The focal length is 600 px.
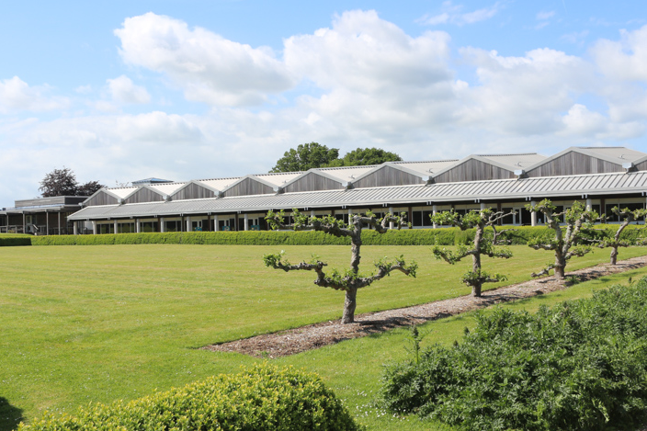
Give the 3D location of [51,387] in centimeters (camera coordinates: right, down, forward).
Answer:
(-416, 263, 915)

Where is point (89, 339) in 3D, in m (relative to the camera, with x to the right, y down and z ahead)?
(-4.95, 2.63, 12.68)

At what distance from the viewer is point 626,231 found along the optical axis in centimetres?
3350

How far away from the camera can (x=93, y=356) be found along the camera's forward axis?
36.5 feet

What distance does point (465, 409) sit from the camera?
273 inches

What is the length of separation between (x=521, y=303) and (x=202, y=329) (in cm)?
819

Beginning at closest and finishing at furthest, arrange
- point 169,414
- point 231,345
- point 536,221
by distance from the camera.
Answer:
point 169,414 → point 231,345 → point 536,221

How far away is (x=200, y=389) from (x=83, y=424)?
32.8 inches

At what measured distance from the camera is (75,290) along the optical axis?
20.7 m

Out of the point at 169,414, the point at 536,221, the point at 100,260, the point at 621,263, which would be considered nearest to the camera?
the point at 169,414

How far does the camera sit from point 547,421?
6.59 m

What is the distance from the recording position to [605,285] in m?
17.5

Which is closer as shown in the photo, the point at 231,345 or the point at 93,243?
the point at 231,345

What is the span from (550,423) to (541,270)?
16691mm

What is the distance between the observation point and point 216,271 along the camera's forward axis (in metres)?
27.0

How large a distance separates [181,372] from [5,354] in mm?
4041

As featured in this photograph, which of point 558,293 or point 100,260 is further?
point 100,260

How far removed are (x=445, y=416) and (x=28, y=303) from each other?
14793 millimetres

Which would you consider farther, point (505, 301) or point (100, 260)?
point (100, 260)

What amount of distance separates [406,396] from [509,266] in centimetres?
1907

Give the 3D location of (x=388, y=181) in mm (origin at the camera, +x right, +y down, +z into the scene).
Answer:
(6228, -3249, 57798)

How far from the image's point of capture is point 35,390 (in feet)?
29.6

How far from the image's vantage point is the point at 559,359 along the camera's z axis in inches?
286
